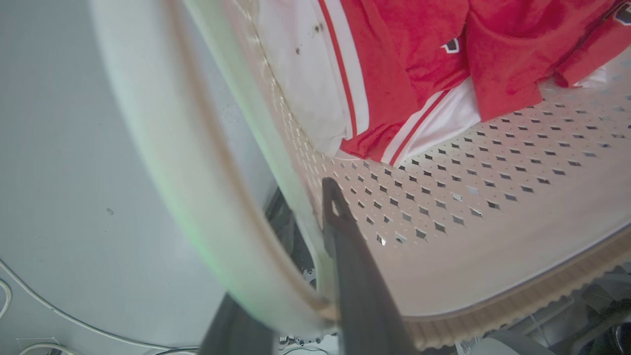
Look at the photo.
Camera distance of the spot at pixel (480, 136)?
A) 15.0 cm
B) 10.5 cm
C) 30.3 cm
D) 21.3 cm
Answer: D
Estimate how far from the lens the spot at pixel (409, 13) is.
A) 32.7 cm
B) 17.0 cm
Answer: B
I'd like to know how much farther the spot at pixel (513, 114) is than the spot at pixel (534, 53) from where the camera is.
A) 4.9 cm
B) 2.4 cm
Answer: A
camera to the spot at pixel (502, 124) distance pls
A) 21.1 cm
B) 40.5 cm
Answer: A
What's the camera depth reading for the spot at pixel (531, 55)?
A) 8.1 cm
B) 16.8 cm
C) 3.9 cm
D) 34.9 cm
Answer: B
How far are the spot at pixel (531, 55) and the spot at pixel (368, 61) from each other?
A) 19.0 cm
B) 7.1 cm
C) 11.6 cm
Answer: C
